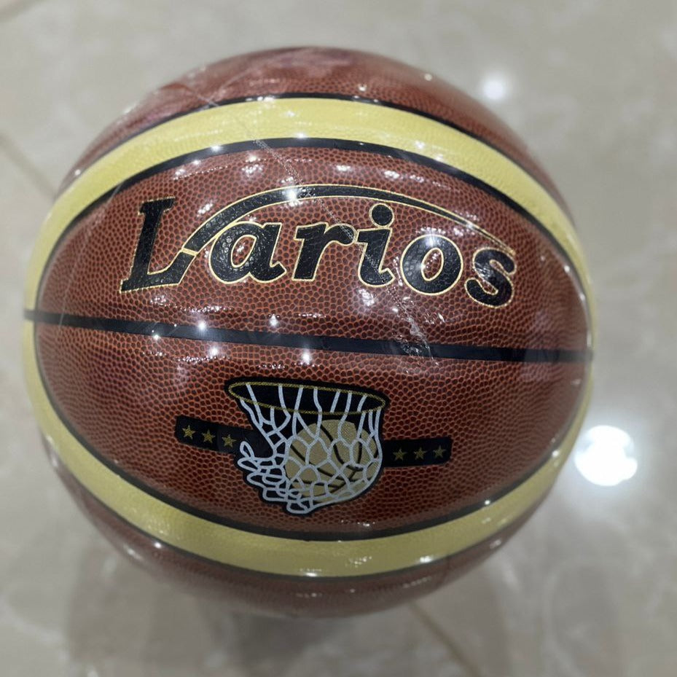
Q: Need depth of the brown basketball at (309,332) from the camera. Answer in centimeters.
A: Roughly 45.2 centimeters.
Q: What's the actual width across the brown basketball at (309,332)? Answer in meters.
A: roughly 0.238 meters
